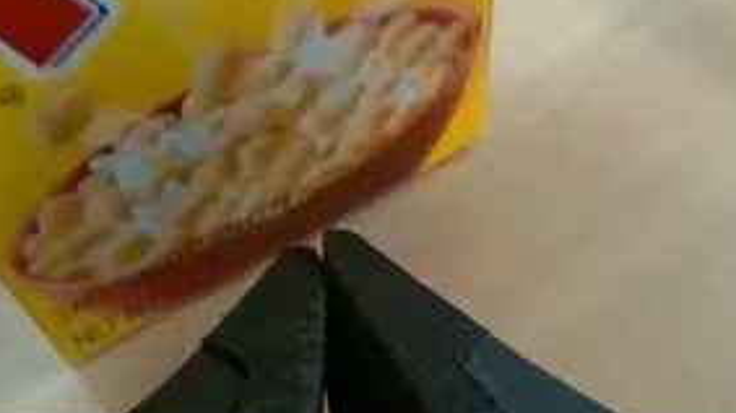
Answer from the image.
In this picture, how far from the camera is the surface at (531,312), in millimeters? 152 mm
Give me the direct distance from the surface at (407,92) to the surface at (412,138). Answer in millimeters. 13 mm
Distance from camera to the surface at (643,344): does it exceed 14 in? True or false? False
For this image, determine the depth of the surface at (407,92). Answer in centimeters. 14.1 cm
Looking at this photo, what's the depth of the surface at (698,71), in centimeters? 18.5 cm
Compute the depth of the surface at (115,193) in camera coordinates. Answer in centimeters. 11.4 cm
